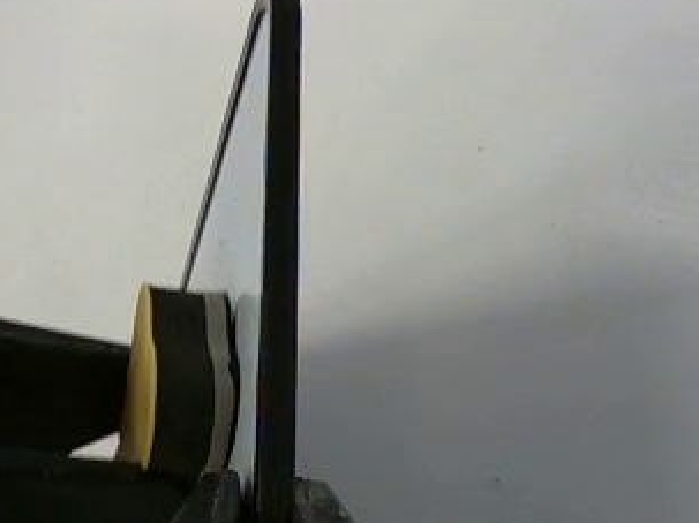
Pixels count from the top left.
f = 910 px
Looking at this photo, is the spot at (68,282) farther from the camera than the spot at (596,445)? yep
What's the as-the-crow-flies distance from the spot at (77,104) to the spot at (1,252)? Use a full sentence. The spot at (77,104) and the spot at (1,252) are 99 mm apart.
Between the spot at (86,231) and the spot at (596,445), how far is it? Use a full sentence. The actual distance between the spot at (596,445) and the spot at (86,231) is close to 312 mm.
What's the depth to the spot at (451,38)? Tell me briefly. The depth at the spot at (451,38) is 354 mm.
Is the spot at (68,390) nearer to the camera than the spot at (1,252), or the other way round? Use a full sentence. Comparing the spot at (1,252) and the spot at (68,390), the smaller distance from the camera belongs to the spot at (68,390).
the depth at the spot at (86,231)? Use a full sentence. From the viewpoint of this photo, the spot at (86,231) is 477 mm away.
